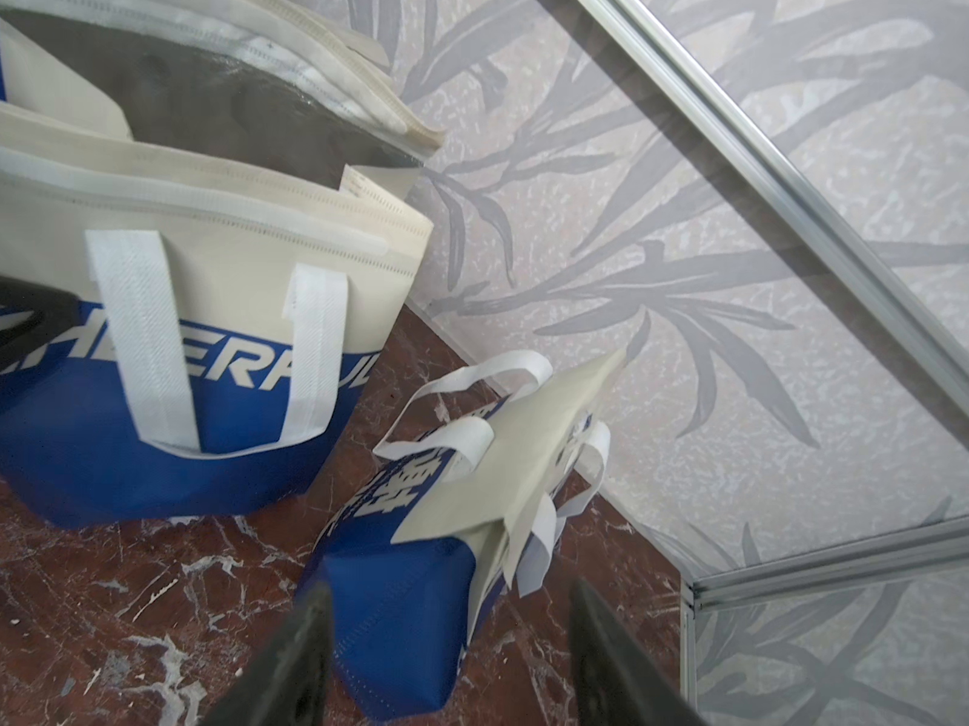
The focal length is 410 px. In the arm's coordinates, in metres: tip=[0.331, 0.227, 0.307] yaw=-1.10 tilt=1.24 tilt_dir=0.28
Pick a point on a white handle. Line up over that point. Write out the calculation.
White handle: at (128, 255)
Where the gripper would land: (240, 698)
Offset right in the image ≈ -0.122 m
Offset up in the image ≈ 0.122 m
Image right, in the arm's axes = (cos(yaw), sin(yaw)) = (cos(-1.10), sin(-1.10)) = (0.454, -0.891)
Image up, in the arm's axes = (-sin(yaw), cos(yaw)) = (0.891, 0.454)
Move = offset right × image right + offset up × image up = -0.122 × (0.454, -0.891) + 0.122 × (0.891, 0.454) = (0.053, 0.164) m
Goal = tip + move = (0.331, 0.227) + (0.053, 0.164) = (0.384, 0.391) m
Length of the move = √(0.053² + 0.164²) = 0.172 m
Lined up to begin with (within 0.02 m)? 0.172 ≥ 0.02, so no
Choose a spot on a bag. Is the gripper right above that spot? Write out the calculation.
Bag: at (241, 268)
Where the gripper would land: (240, 698)
Offset right in the image ≈ -0.081 m
Offset up in the image ≈ 0.136 m
Image right, in the arm's axes = (cos(yaw), sin(yaw)) = (cos(-1.10), sin(-1.10)) = (0.454, -0.891)
Image up, in the arm's axes = (-sin(yaw), cos(yaw)) = (0.891, 0.454)
Move = offset right × image right + offset up × image up = -0.081 × (0.454, -0.891) + 0.136 × (0.891, 0.454) = (0.084, 0.134) m
Goal = tip + move = (0.331, 0.227) + (0.084, 0.134) = (0.415, 0.361) m
Length of the move = √(0.084² + 0.134²) = 0.158 m
Lined up (within 0.02 m)? 0.158 ≥ 0.02, so no
